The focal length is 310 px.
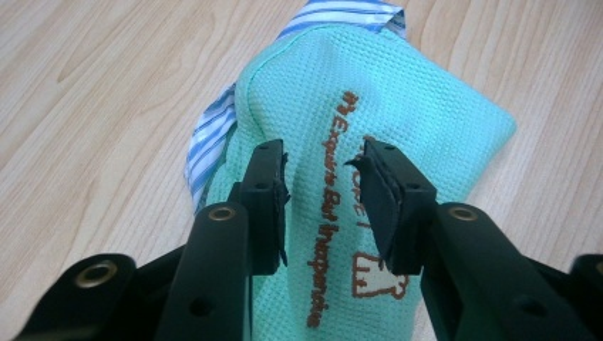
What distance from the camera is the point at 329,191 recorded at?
0.119 meters

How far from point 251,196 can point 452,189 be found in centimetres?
9.2

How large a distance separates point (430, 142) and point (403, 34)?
6.8 centimetres

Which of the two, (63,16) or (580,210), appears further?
(63,16)

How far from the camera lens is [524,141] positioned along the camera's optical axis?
0.154 meters

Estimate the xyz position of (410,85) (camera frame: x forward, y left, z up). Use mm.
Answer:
(143, -50, 39)

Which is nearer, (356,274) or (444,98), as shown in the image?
(356,274)

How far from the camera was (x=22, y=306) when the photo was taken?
0.150 m

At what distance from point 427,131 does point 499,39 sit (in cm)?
8.5

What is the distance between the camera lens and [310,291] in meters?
0.115

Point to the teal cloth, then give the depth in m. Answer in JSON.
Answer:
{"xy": [397, 91], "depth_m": 0.142}

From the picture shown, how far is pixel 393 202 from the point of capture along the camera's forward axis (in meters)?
0.079

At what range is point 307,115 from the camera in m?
0.127

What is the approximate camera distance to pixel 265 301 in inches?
5.25

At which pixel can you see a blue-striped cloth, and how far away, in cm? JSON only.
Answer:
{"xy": [211, 132], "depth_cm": 15.1}

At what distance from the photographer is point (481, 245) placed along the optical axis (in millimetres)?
62

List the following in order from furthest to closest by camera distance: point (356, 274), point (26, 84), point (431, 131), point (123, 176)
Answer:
point (26, 84), point (123, 176), point (431, 131), point (356, 274)

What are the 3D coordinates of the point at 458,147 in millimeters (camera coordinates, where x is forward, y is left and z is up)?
(133, -68, 10)

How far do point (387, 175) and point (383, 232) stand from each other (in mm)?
16
